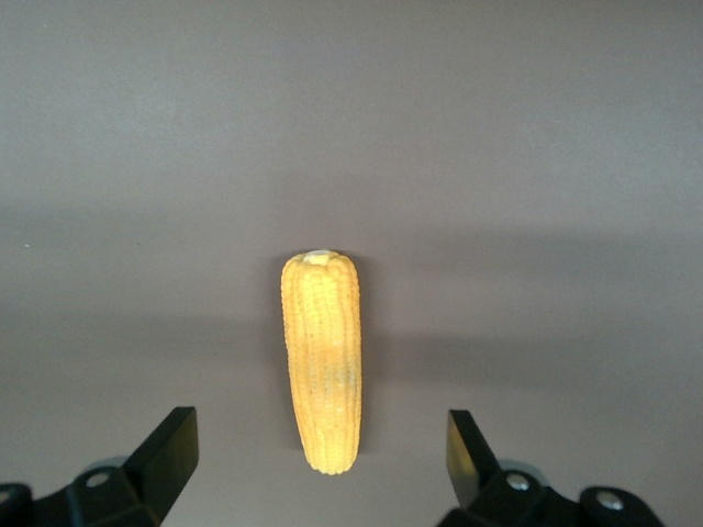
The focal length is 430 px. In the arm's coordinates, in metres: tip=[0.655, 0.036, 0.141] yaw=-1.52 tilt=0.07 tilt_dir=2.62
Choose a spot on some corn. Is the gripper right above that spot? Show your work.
Corn: at (319, 279)
Spot straight below the gripper: (340, 335)
Gap right in the picture ~ -0.012 m
Gap up in the picture ~ 0.035 m
Picture right, in the arm's axes = (cos(yaw), sin(yaw)) = (cos(-1.52), sin(-1.52)) = (0.051, -0.999)
Picture up, in the arm's axes = (-sin(yaw), cos(yaw)) = (0.999, 0.051)
Move = gap right * picture right + gap up * picture up = -0.012 * (0.051, -0.999) + 0.035 * (0.999, 0.051) = (0.034, 0.014) m
Target = tip + move = (0.655, 0.036) + (0.034, 0.014) = (0.689, 0.050) m
Length of the move = sqrt(0.034**2 + 0.014**2) = 0.037 m
Lined up (within 0.02 m)? 0.037 >= 0.02, so no
